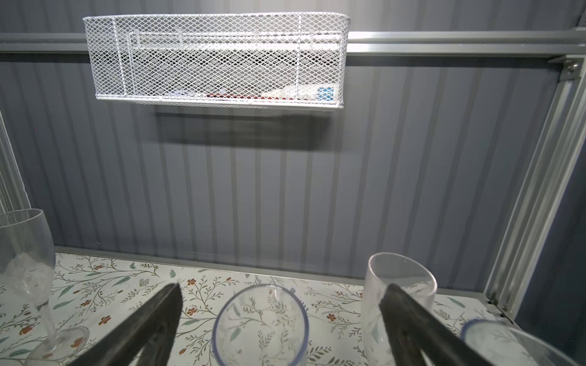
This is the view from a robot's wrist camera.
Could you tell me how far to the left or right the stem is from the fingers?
left by 0.35 metres
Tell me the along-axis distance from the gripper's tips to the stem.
roughly 0.13 metres
